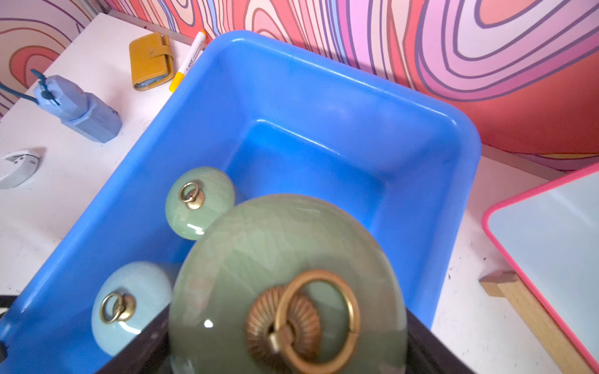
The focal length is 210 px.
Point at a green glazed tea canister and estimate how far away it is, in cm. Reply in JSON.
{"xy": [288, 300], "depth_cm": 5.7}
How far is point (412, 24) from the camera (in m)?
0.27
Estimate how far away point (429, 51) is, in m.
0.28
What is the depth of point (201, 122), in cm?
28.3
